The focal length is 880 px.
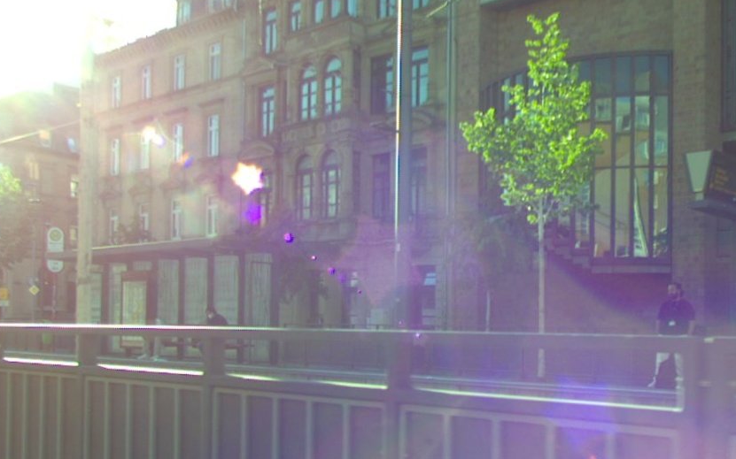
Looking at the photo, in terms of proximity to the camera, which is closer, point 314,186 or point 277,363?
point 277,363

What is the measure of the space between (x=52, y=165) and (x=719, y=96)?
164 ft

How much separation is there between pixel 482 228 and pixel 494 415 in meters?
16.4

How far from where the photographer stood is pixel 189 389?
15.7 metres

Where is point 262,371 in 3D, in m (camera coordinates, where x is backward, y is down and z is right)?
(-16.69, 2.63, -2.02)

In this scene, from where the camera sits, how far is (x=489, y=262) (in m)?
28.2

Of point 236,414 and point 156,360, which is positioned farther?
point 156,360

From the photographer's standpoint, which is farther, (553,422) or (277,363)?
(277,363)

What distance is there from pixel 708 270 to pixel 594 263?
336 cm

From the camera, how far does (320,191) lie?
36762 millimetres

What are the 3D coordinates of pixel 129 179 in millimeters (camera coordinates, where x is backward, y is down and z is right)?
(-48303, -2601, -12919)

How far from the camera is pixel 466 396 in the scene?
44.3ft

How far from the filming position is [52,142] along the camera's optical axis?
212ft

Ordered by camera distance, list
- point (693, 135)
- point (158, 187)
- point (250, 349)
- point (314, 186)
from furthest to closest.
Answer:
point (158, 187), point (314, 186), point (693, 135), point (250, 349)

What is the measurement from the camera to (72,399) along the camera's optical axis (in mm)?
13197

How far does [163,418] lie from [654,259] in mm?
20226

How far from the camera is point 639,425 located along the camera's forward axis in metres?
10.4

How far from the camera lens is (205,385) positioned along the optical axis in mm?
16961

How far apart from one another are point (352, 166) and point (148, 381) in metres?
19.4

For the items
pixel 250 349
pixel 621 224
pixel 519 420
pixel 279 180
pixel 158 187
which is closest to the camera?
pixel 519 420

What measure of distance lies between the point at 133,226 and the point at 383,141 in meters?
13.2

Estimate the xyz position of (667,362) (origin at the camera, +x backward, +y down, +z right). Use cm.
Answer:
(-1366, 202, 467)

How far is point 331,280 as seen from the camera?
36.9 meters
